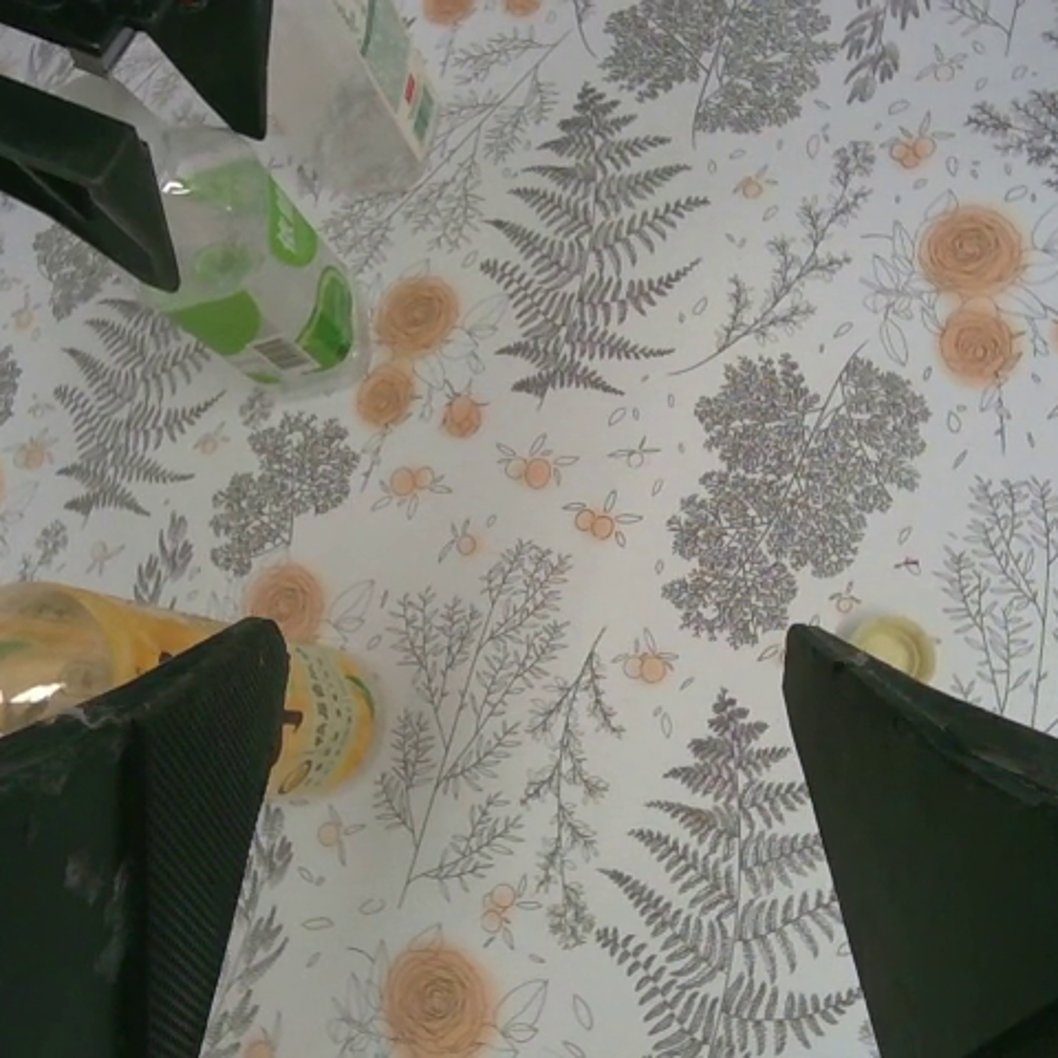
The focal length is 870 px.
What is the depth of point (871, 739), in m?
0.113
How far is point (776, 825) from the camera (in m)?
0.318
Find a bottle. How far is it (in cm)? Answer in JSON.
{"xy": [263, 296], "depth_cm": 31.9}
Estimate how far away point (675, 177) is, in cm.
38.6
